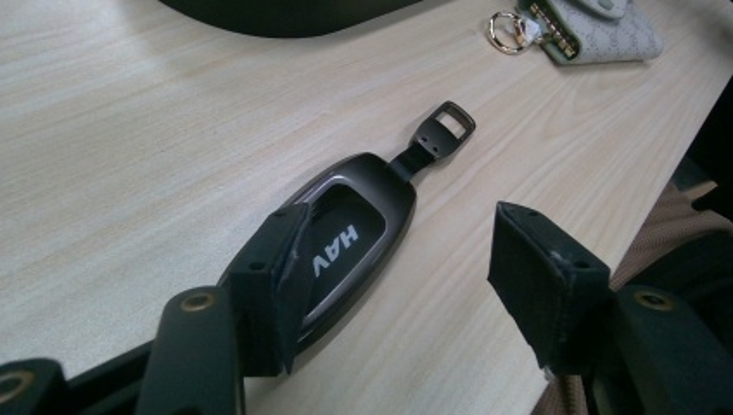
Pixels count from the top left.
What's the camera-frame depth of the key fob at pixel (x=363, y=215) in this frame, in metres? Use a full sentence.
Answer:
Measured from the camera, the key fob at pixel (x=363, y=215) is 0.145 metres away.
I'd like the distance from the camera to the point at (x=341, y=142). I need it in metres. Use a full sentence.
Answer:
From the viewpoint of this photo, the point at (x=341, y=142) is 0.170 metres away.
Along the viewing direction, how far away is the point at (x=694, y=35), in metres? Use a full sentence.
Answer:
The point at (x=694, y=35) appears at a camera distance of 0.346 metres.
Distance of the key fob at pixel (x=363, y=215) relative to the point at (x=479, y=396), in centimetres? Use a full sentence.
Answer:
Measured in 3D, the distance from the point at (x=479, y=396) to the key fob at pixel (x=363, y=215) is 8.1 centimetres.
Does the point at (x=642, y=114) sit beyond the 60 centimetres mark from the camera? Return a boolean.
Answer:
False
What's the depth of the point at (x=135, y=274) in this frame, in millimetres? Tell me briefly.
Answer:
The point at (x=135, y=274) is at a depth of 122 millimetres.
